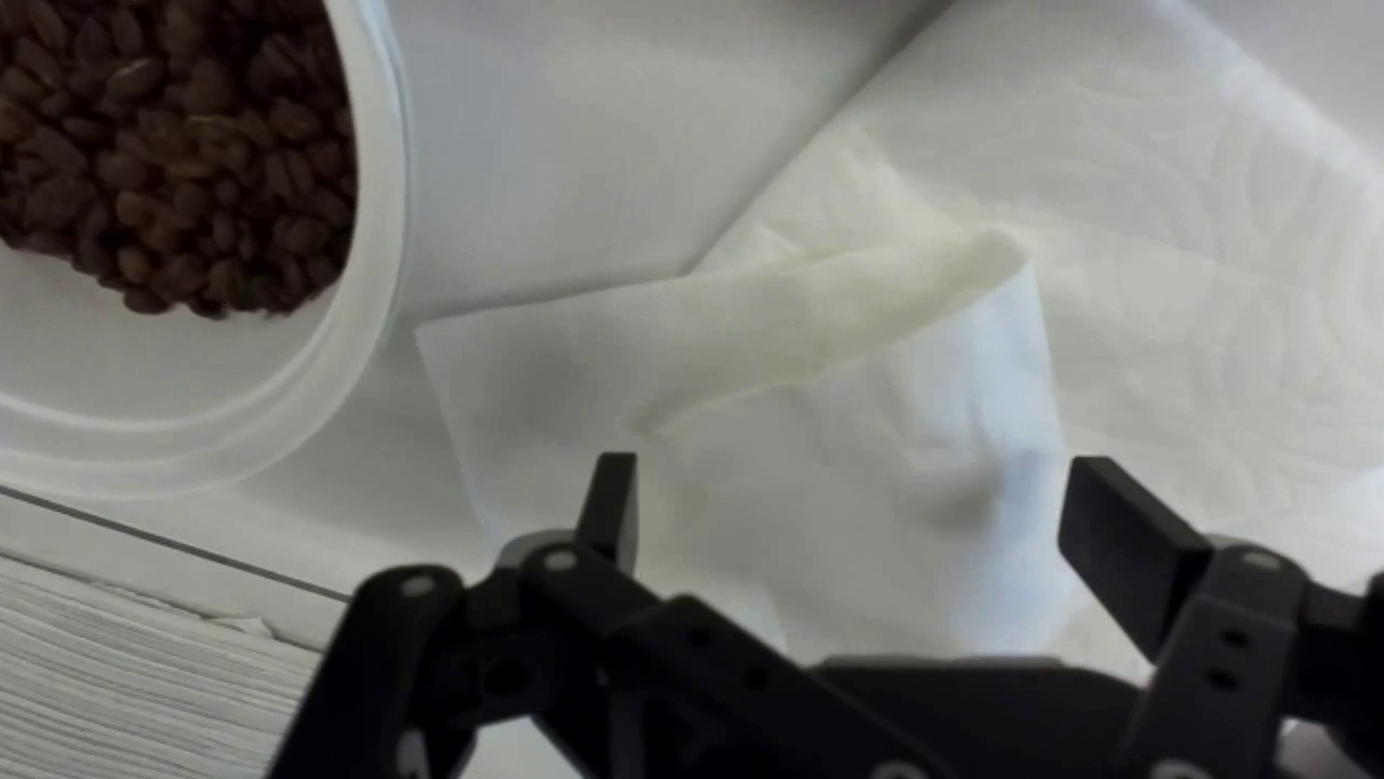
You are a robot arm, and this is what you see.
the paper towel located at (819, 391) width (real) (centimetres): 8.2
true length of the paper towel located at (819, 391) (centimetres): 13.9
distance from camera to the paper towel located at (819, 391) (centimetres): 15.7
